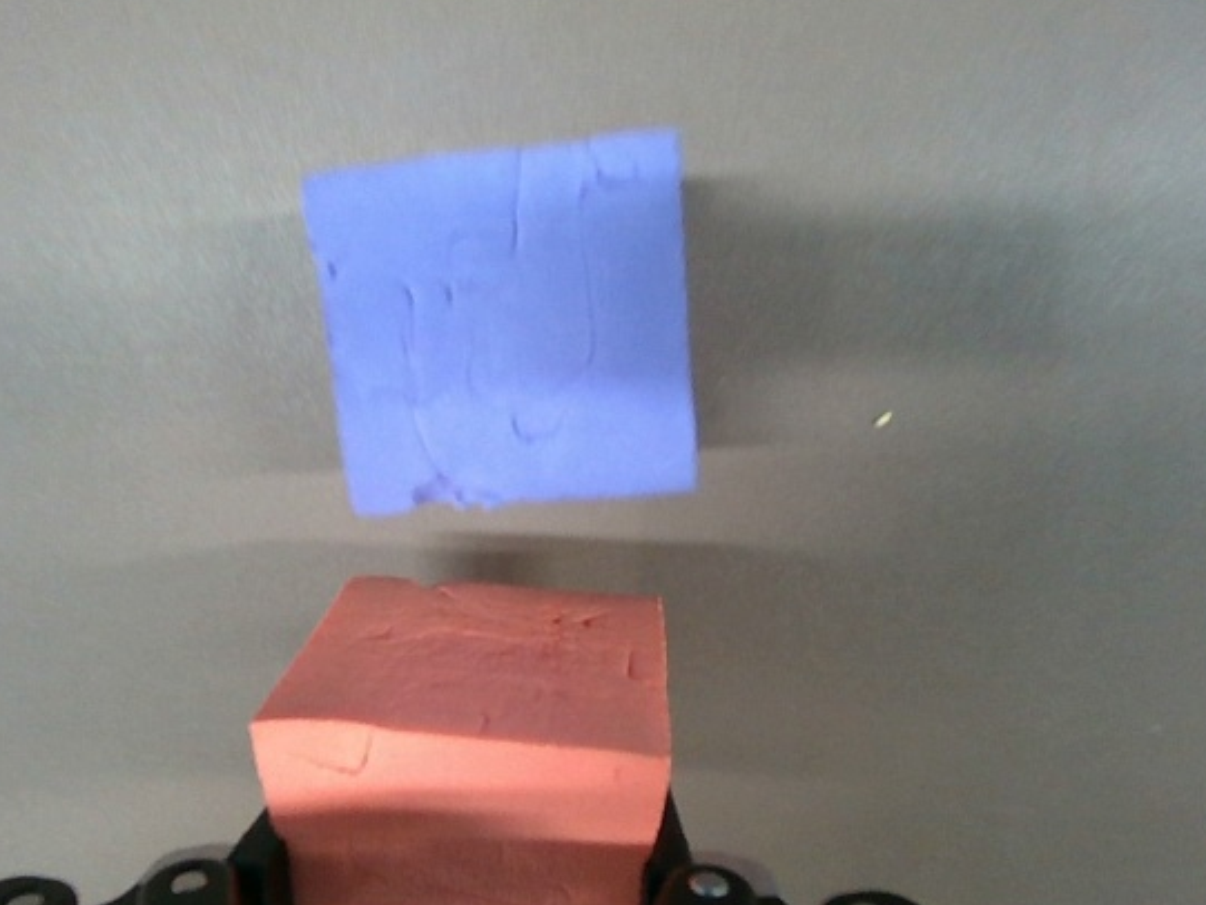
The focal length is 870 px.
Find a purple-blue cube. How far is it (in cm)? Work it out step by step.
Position in the image: (504, 284)
Edges: (328, 339), (686, 309)
Size in the image = √((686 - 328)² + (339 - 309)²) = 359 px
Actual size ≈ 5.9 cm
Depth = focal length · actual size / size in the image = 870 · 5.9 / 359 = 14.3 cm
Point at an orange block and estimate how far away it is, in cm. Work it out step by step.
Position in the image: (464, 736)
Edges: (268, 806), (660, 806)
Size in the image = 660 - 268 = 392 px
Actual size ≈ 5.7 cm
Depth = focal length · actual size / size in the image = 870 · 5.7 / 392 = 12.7 cm
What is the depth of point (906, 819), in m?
0.229
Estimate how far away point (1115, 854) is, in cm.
22.9
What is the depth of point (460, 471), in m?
0.149
